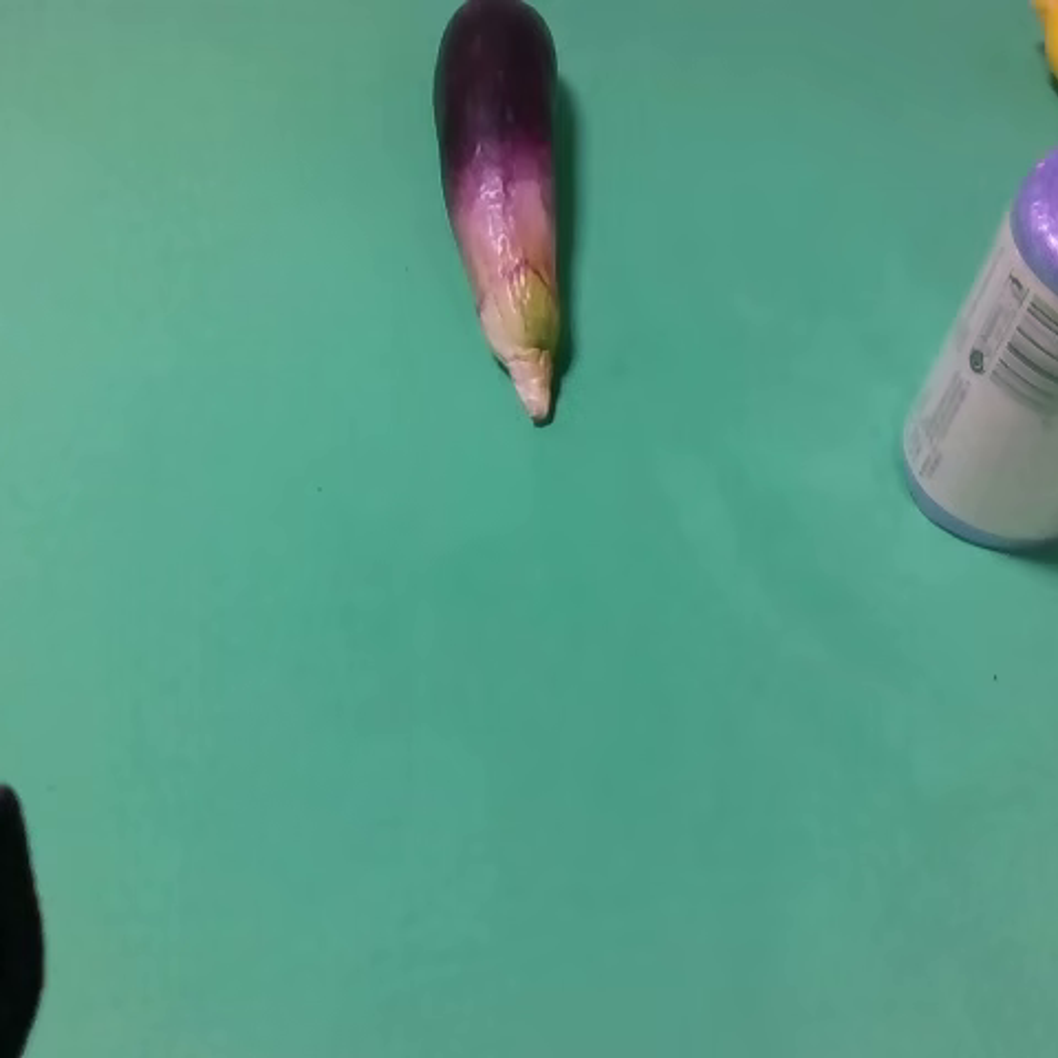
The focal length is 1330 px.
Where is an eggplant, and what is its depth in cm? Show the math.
Pixel: (494, 82)
Endpoints: (449, 213), (555, 212)
Span in the image = √((555 - 449)² + (213 - 212)²) = 106 px
True span ≈ 3.6 cm
Distance from the camera = focal length × true span / span in the image = 1330 × 3.6 / 106 = 45.2 cm
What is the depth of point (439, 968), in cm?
33.6
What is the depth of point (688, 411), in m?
0.432
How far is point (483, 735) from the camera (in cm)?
37.0
